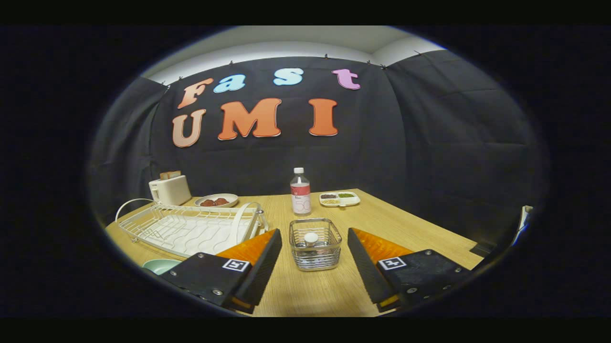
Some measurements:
Q1. Tell me the distance from the viewpoint to the divided white tray seen at (339,198). I need it in inches. Roughly is fine. Just the number.
A1. 24

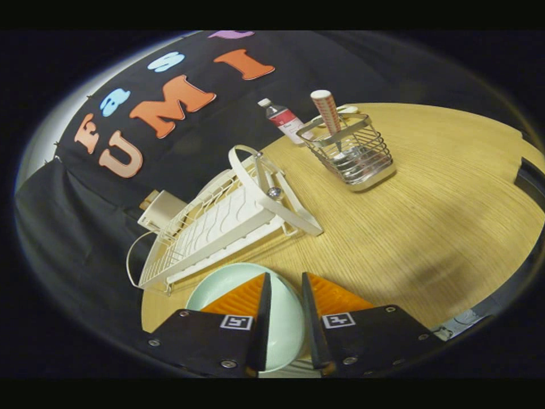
Q2. Tell me the distance from the viewpoint to pixel (218,131). I need it in inches. Roughly is fine. Just the number.
A2. 27

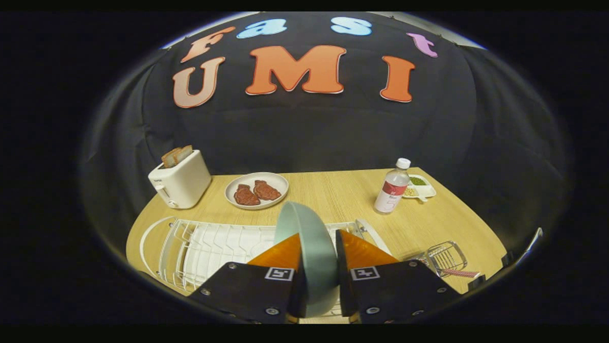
Q3. Tell me the distance from the viewpoint to pixel (219,116). I need it in inches. Roughly is fine. Just the number.
A3. 22

